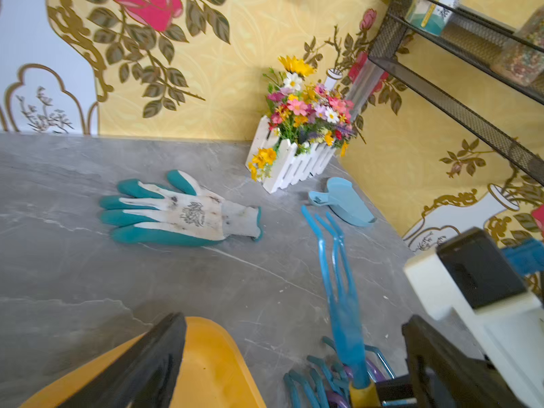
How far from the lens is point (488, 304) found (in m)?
0.101

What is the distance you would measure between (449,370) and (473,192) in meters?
0.583

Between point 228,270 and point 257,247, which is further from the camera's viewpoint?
point 257,247

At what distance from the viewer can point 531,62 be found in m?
0.311

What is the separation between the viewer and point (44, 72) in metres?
0.352

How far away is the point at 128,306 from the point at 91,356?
47 millimetres

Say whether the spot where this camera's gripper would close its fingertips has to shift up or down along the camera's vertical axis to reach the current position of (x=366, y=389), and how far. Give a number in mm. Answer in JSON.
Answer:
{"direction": "down", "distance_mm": 74}

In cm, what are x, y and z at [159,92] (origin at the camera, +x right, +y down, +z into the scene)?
(-20.9, -19.7, 44.0)

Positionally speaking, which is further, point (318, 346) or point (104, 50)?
point (104, 50)

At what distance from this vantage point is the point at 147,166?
414 millimetres

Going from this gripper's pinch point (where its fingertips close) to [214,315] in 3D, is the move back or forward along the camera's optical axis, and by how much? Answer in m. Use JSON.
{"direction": "forward", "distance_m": 0.199}

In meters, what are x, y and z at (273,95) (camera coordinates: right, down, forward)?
(0.005, -0.182, 0.404)

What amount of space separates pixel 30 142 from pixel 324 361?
51.3 centimetres

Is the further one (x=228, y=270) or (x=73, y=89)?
(x=73, y=89)

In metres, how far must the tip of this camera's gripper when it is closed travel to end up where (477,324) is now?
0.091

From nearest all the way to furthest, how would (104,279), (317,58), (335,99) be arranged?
(104,279)
(335,99)
(317,58)

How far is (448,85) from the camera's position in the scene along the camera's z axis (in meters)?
0.497

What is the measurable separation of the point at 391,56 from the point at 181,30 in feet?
1.689

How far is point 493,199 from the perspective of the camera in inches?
17.79

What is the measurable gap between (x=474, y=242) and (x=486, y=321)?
0.114 feet

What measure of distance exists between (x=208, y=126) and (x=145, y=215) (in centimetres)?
28.2

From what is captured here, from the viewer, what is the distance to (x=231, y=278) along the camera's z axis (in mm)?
334

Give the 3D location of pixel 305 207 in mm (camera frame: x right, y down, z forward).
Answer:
(73, 6, 478)

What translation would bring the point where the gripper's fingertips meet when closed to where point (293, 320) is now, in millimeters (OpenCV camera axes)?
(24, 106, 229)

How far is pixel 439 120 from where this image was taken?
52.1 centimetres

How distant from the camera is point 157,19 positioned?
36.4cm

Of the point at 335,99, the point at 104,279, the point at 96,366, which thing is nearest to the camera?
the point at 96,366
